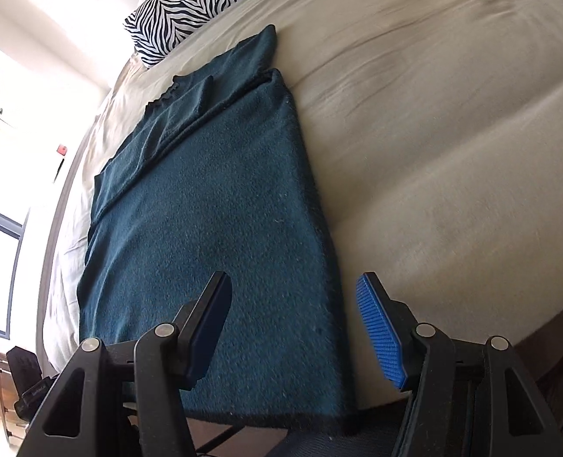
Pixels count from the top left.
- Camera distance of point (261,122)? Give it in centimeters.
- around 27.9 cm
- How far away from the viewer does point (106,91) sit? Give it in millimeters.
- around 1778 mm
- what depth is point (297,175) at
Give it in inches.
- around 8.4 in
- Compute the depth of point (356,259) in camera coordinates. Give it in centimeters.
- around 17.2 cm
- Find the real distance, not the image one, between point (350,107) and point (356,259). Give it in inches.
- around 5.3 in
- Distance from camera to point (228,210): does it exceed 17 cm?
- yes
